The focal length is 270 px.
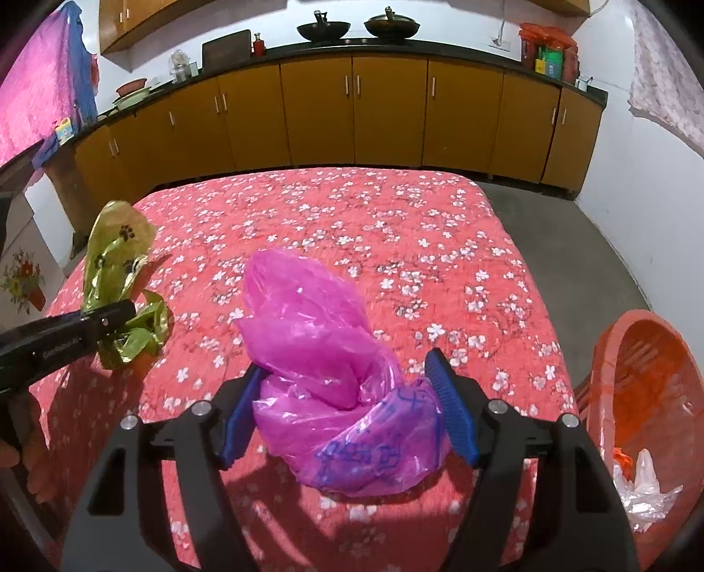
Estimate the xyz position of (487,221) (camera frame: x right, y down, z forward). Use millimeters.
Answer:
(136, -67, 240)

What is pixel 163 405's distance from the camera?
0.404 ft

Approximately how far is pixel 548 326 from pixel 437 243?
0.369 feet

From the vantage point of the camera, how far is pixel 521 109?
3.284 ft

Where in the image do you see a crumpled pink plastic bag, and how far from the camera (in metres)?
(317,334), 0.092 metres

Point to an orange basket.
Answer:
(638, 352)

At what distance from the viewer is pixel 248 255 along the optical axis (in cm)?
21.6

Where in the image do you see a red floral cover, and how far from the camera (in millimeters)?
(396, 220), 241 millimeters

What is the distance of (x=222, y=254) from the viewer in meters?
0.22

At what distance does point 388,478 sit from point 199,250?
0.24m

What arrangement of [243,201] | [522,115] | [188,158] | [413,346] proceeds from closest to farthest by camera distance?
[413,346] < [243,201] < [522,115] < [188,158]

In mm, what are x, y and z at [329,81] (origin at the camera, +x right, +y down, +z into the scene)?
(-109, -1043, 1073)

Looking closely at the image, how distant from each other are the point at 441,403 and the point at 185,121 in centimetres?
188.5

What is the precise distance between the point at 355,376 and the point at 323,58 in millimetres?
1475

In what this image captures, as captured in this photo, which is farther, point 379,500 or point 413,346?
point 413,346

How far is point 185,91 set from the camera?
1.06m

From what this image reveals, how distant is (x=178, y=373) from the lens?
0.457 feet

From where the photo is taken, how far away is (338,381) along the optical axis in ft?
0.29

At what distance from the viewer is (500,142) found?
1180 millimetres

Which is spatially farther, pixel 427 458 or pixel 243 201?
pixel 243 201
